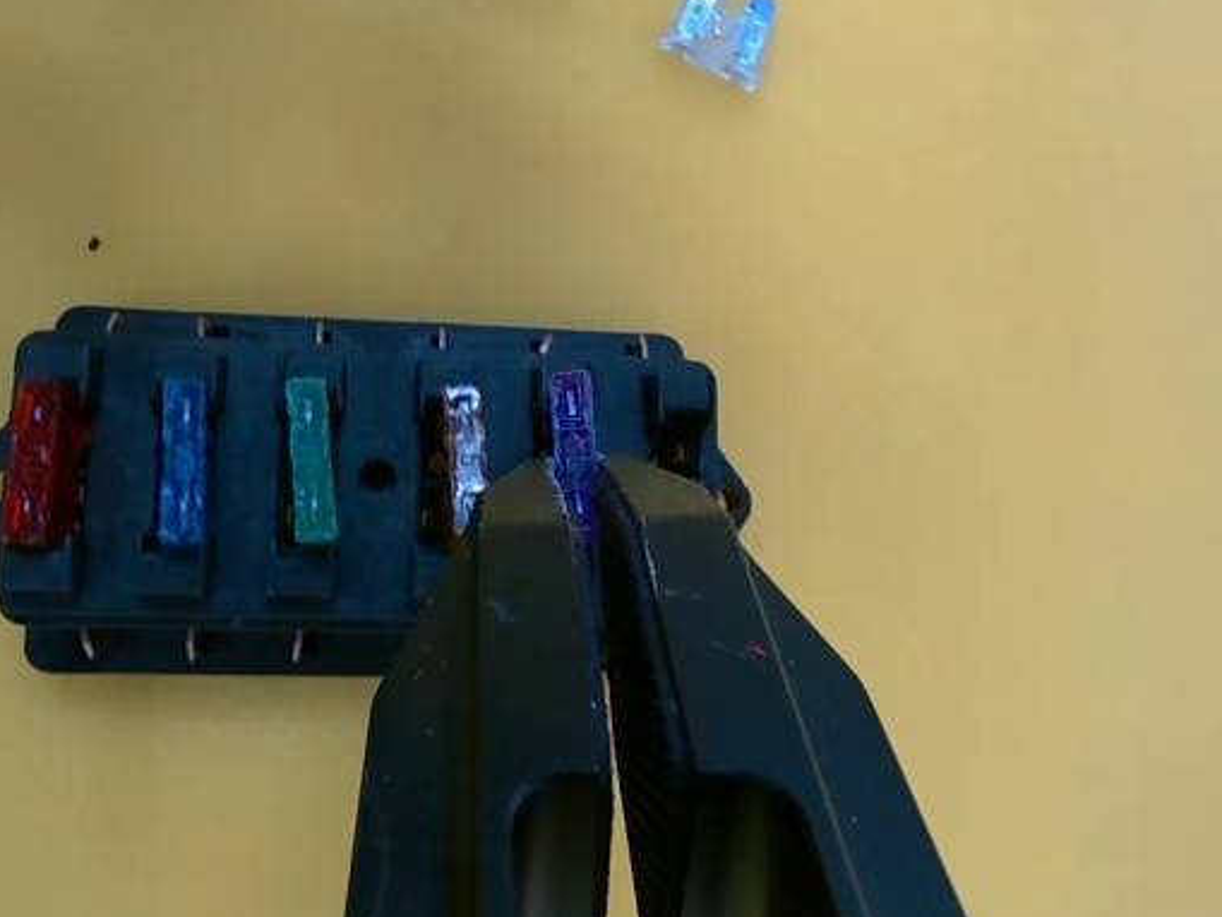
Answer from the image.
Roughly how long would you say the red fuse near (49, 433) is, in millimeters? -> 19 mm
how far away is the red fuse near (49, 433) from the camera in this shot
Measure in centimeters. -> 10.6 cm
